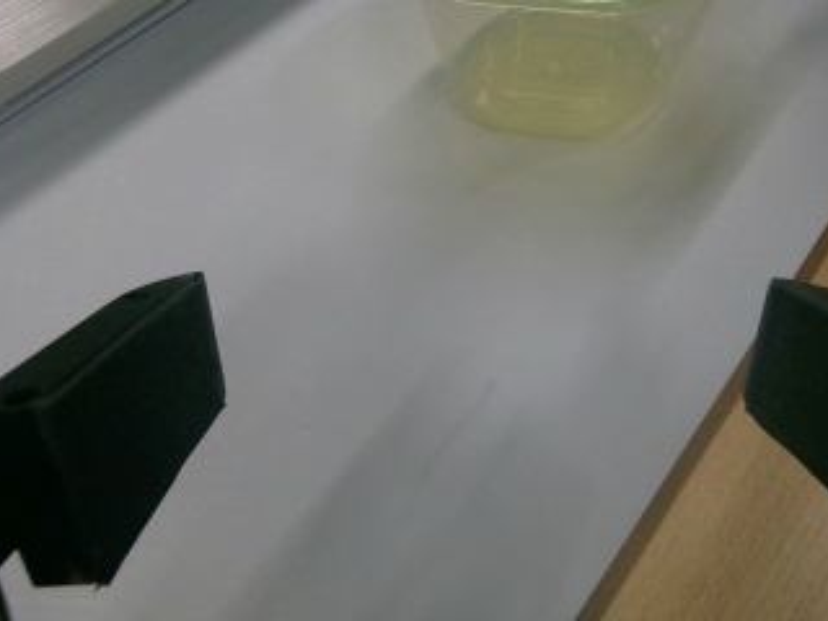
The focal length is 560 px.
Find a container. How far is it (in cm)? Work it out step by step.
Location: (560, 65)
Endpoints: (443, 68), (674, 68)
Size in pixels = 674 − 443 = 231 px
Actual size ≈ 8.0 cm
Depth = focal length × actual size ÷ size in pixels = 560 × 8.0 ÷ 231 = 19.4 cm
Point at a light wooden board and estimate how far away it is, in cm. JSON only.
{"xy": [754, 549], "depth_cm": 13.0}
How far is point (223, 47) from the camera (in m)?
0.218
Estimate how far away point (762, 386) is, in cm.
8.3
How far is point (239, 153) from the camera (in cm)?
18.9
